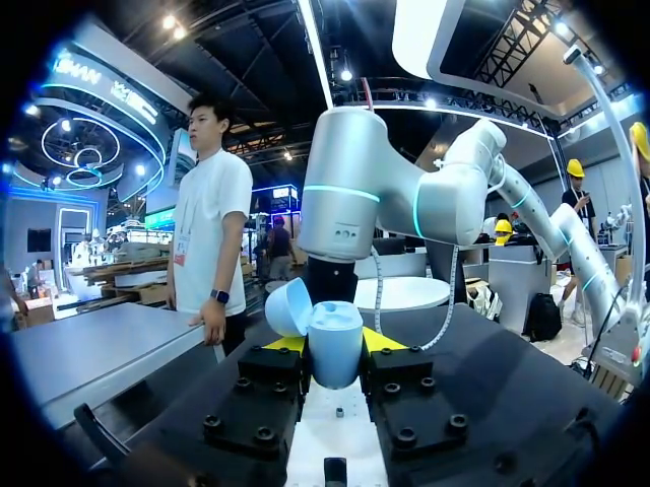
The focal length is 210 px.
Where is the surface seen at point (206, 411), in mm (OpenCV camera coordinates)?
(-190, 242, 203)

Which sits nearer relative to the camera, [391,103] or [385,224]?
[385,224]

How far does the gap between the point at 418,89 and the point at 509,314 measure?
143.21 inches

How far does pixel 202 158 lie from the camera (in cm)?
67.3

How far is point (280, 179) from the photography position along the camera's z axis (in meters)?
6.224

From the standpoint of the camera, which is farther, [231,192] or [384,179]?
[231,192]

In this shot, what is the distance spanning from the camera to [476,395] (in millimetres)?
210

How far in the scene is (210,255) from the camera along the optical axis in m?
0.651

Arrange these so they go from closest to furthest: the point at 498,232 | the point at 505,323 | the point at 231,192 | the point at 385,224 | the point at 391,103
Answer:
the point at 385,224, the point at 231,192, the point at 505,323, the point at 498,232, the point at 391,103

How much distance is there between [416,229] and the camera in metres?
0.244

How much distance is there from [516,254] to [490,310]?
891 millimetres

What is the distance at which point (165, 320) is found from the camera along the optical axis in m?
0.546

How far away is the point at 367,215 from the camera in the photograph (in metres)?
0.240

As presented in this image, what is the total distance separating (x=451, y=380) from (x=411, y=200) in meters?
0.298

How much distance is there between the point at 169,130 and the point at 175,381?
4.585 metres

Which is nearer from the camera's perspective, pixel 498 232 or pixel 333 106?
pixel 498 232

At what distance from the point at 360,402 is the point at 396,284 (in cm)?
101.2

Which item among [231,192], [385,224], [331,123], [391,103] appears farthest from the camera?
[391,103]

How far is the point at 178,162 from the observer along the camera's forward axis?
8.268 feet

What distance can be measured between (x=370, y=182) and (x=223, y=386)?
39.7 centimetres

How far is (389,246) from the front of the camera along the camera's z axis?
1.518m

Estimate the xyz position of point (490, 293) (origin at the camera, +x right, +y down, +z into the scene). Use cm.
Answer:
(107.2, 31.4, 117.1)

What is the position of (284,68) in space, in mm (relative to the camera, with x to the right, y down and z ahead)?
(-930, -3355, 2851)
